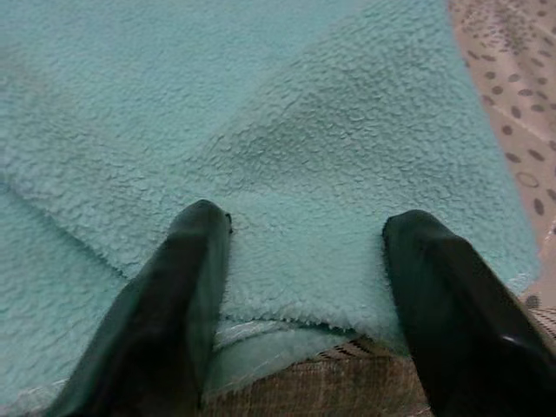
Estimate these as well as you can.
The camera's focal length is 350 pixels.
> Which sits further from the lens, pixel (x=75, y=301) or pixel (x=138, y=89)? Use a full sentence.
Between pixel (x=138, y=89) and pixel (x=75, y=301), the one lying at greater depth is pixel (x=138, y=89).
> Which sits further from the lens, pixel (x=154, y=84) or pixel (x=35, y=367)? Use a full sentence.
Between pixel (x=35, y=367) and pixel (x=154, y=84), the one lying at greater depth is pixel (x=154, y=84).
> Check whether the distance from the camera to pixel (x=28, y=293) is below 4.8 centimetres. Yes or no?
No.
> Check: pixel (x=24, y=248) nearer than 3.8 centimetres to camera? Yes or no?
No.
> Roughly how far is pixel (x=75, y=301) from pixel (x=466, y=266) in the actual scene? Use a full sentence.
The direct distance between pixel (x=75, y=301) and pixel (x=466, y=266) works out to 8.6 centimetres.
